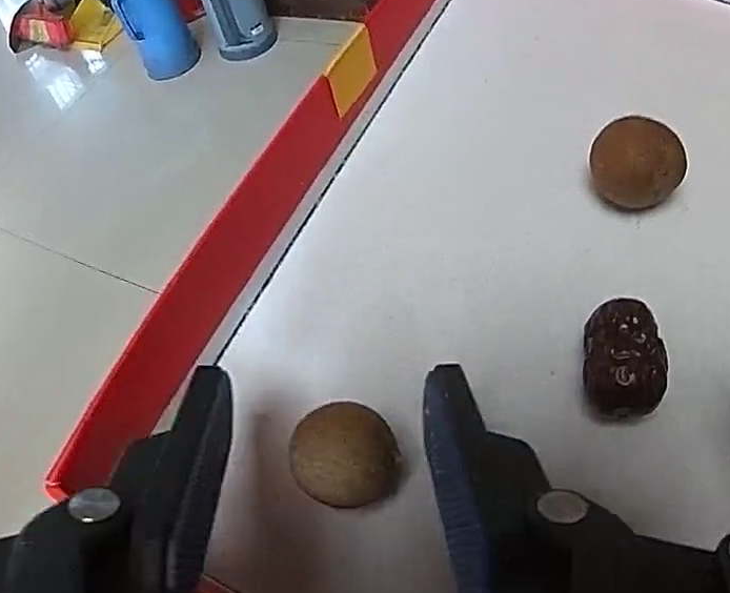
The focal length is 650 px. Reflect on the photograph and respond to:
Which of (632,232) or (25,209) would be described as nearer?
(632,232)

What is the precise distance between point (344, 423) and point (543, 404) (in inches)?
1.75

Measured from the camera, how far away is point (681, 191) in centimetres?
16.3

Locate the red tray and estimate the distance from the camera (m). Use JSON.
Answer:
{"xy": [262, 204], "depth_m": 0.155}

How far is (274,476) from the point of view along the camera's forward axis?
137 mm

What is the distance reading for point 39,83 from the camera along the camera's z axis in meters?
1.71

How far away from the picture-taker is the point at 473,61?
7.98 inches

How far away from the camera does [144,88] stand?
1561 mm

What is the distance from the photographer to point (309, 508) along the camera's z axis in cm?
13.2

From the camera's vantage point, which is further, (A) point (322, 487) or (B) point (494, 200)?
(B) point (494, 200)

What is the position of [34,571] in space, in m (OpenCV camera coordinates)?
(-0.039, 0.034, 0.066)

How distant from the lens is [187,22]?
161.1 cm

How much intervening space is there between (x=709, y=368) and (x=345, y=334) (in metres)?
0.09

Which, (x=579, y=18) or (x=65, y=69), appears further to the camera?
(x=65, y=69)

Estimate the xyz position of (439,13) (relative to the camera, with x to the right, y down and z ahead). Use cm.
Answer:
(2.8, -10.2, 21.8)

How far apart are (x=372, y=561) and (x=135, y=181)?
136.8 centimetres

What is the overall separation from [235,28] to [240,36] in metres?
0.03

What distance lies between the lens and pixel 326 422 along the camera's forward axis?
127 millimetres
